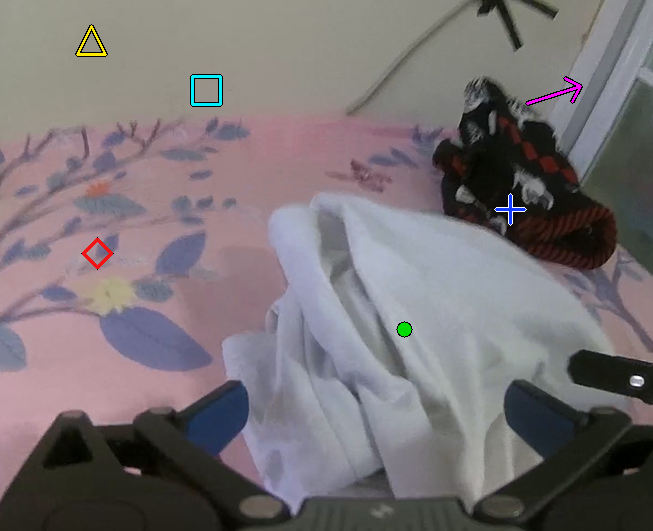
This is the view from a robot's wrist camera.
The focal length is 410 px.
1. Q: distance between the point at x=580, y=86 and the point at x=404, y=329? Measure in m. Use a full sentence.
The straight-line distance between the point at x=580, y=86 and the point at x=404, y=329 is 0.663m.
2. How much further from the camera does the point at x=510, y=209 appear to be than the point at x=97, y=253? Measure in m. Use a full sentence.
Subtracting the depth of the point at x=97, y=253 from that of the point at x=510, y=209 gives 0.097m.
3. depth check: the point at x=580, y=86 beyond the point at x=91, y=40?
Yes.
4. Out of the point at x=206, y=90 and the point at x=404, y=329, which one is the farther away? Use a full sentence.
Between the point at x=206, y=90 and the point at x=404, y=329, the object deeper in the scene is the point at x=206, y=90.
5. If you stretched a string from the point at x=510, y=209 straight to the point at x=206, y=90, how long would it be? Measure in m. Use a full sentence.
The straight-line distance between the point at x=510, y=209 and the point at x=206, y=90 is 0.346m.
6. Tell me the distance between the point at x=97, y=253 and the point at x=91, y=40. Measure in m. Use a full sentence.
Taking depth into account, the point at x=97, y=253 and the point at x=91, y=40 are 0.242m apart.
